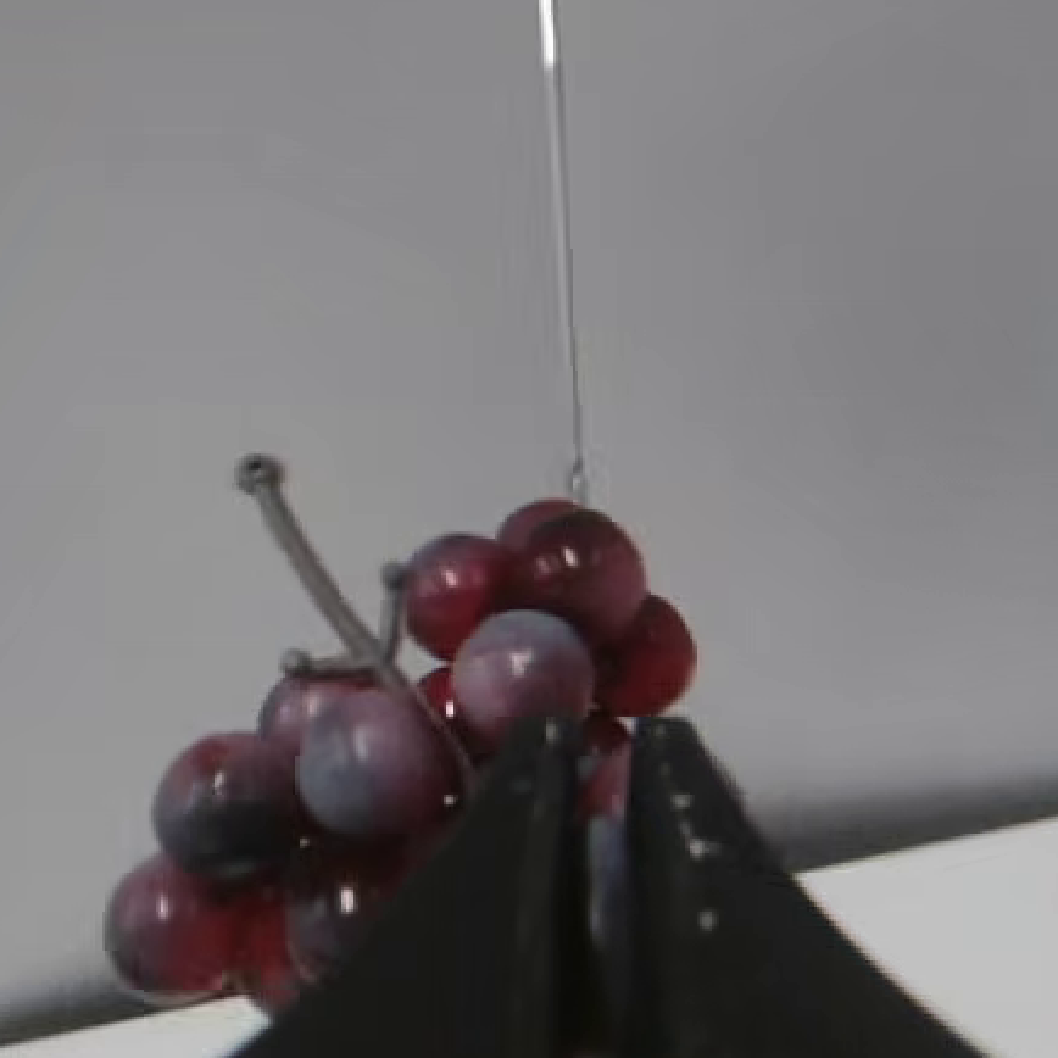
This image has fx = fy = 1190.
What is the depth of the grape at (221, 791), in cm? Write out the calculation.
Real span ≈ 1.4 cm
Edge pixels: (208, 736), (244, 878)
Span in pixels = √((244 − 208)² + (878 − 736)²) = 146 px
Distance = focal length × real span ÷ span in pixels = 1190 × 1.4 ÷ 146 = 11.4 cm
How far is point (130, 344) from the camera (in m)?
0.48
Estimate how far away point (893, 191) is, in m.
0.52
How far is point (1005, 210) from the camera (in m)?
0.53
